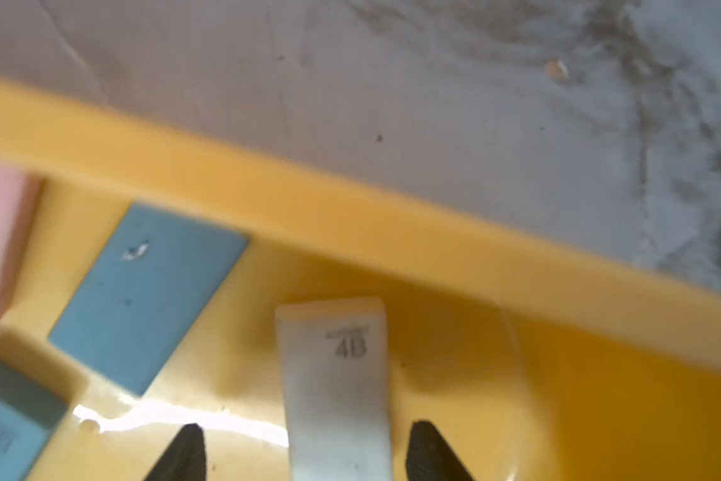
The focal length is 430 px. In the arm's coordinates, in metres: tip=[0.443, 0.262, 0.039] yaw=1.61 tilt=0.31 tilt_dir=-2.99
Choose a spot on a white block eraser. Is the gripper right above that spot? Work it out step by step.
White block eraser: pixel (335, 391)
Spot straight below the gripper: (312, 439)
Error right in the image ≈ 0.005 m
Error up in the image ≈ 0.011 m
Image right, in the arm's axes = (cos(yaw), sin(yaw)) = (cos(1.61), sin(1.61)) = (-0.039, 0.999)
Image up, in the arm's axes = (-sin(yaw), cos(yaw)) = (-0.999, -0.039)
Move = error right * image right + error up * image up = 0.005 * (-0.039, 0.999) + 0.011 * (-0.999, -0.039) = (-0.011, 0.005) m
Goal = tip + move = (0.443, 0.262) + (-0.011, 0.005) = (0.432, 0.267) m
Length of the move = sqrt((-0.011)^2 + 0.005^2) = 0.012 m
Lined up (within 0.02 m)? 0.012 < 0.02, so yes
